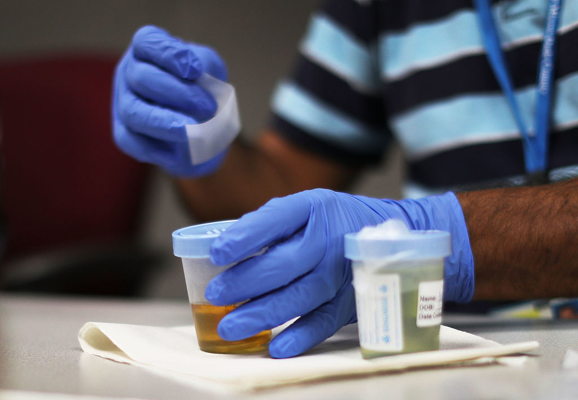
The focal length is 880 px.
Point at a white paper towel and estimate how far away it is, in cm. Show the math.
Position in the image: (262, 368)
Opposite edges: (82, 347), (536, 347)
Size in pixels = 536 − 82 = 454 px
Physical size ≈ 30.1 cm
Depth = focal length × physical size ÷ size in pixels = 880 × 30.1 ÷ 454 = 58.3 cm
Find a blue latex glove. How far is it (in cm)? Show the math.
Position in the image: (316, 263)
Opposite edges: (208, 296), (462, 219)
Size in pixels = √((462 − 208)² + (296 − 219)²) = 265 px
Physical size ≈ 18.1 cm
Depth = focal length × physical size ÷ size in pixels = 880 × 18.1 ÷ 265 = 60.1 cm
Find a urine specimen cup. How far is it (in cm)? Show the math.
Position in the image: (397, 287)
Opposite edges: (395, 220), (398, 352)
Size in pixels = √((398 − 395)² + (352 − 220)²) = 132 px
Physical size ≈ 8.3 cm
Depth = focal length × physical size ÷ size in pixels = 880 × 8.3 ÷ 132 = 55.3 cm
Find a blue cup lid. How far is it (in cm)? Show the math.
Position in the image: (400, 245)
Opposite edges: (345, 248), (451, 243)
Size in pixels = √((451 − 345)² + (248 − 243)²) = 106 px
Physical size ≈ 6.5 cm
Depth = focal length × physical size ÷ size in pixels = 880 × 6.5 ÷ 106 = 54.0 cm
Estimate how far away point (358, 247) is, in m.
0.554
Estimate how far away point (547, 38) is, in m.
0.843
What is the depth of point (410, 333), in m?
0.565
